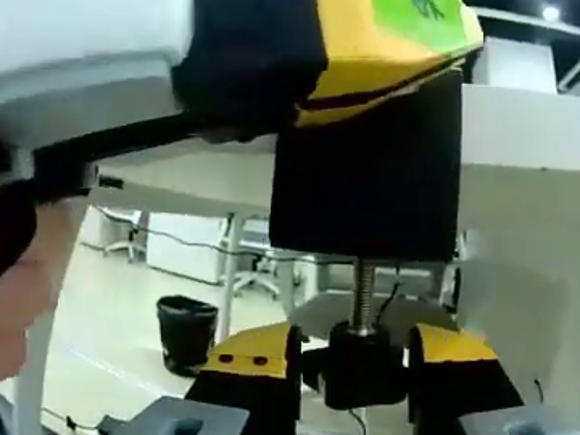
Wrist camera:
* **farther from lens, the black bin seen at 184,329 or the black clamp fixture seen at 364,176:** the black bin
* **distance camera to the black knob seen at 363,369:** 0.098 meters
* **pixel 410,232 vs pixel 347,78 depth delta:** 0.030 meters
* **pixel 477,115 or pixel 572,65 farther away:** pixel 572,65
